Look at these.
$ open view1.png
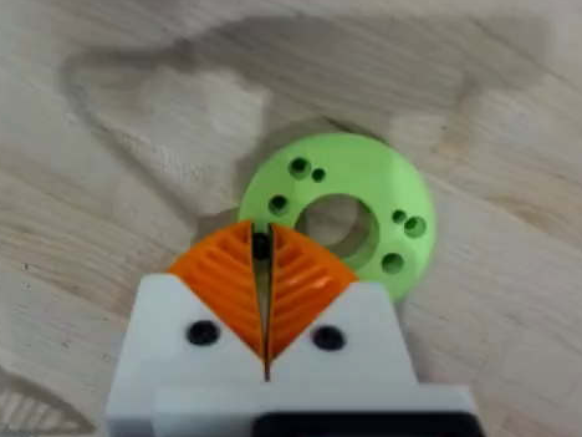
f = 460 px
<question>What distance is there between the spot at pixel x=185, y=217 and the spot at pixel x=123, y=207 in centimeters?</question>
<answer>3.0 cm.</answer>
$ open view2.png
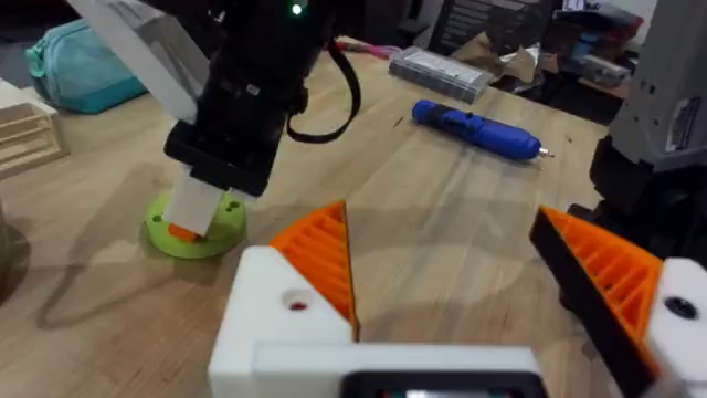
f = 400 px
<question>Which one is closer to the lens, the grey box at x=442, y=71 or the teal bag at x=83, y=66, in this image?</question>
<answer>The teal bag.</answer>
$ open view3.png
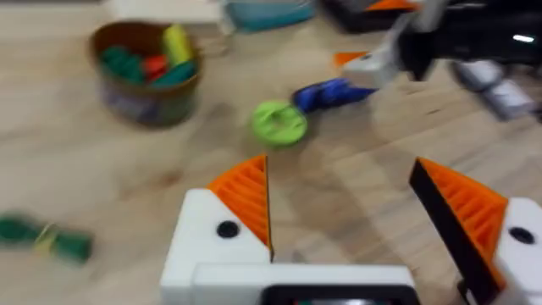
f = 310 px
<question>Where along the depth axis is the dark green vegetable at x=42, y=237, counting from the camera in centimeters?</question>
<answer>34.1 cm.</answer>
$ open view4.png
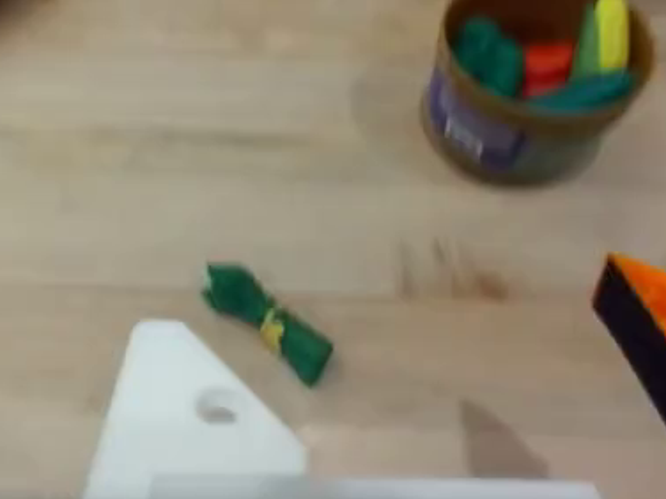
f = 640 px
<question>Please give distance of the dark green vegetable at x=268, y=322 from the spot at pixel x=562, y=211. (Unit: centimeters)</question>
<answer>23.3 cm.</answer>
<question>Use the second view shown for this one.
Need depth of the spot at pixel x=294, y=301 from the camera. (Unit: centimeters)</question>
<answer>15.0 cm.</answer>
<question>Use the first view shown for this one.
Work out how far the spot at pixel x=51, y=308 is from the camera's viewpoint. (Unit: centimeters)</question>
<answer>22.7 cm.</answer>
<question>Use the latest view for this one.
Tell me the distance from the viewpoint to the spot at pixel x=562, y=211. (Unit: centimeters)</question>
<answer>47.9 cm.</answer>
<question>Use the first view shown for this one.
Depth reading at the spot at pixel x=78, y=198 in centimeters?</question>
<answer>21.3 cm.</answer>
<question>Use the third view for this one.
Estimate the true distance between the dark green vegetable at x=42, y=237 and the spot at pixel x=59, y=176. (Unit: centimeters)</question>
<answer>7.7 cm.</answer>
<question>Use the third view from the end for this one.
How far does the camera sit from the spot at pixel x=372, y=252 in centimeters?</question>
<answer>40.8 cm.</answer>
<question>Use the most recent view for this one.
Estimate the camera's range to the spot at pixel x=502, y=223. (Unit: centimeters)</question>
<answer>47.2 cm.</answer>
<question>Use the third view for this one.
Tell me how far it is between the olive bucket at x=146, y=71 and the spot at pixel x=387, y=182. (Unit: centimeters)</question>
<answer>42.7 cm.</answer>
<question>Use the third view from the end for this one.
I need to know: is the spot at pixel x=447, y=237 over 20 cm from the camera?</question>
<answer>Yes.</answer>
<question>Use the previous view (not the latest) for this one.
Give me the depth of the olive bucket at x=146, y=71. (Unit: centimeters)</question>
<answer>42.7 cm.</answer>
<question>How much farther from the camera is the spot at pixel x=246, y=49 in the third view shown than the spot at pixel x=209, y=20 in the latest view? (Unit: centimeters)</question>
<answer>8.6 cm.</answer>
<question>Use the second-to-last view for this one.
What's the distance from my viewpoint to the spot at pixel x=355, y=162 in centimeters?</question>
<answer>54.5 cm.</answer>
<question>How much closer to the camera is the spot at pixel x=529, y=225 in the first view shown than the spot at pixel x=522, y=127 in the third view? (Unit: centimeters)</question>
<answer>55.4 cm.</answer>
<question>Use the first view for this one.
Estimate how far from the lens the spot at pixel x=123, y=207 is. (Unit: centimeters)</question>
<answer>21.5 cm.</answer>
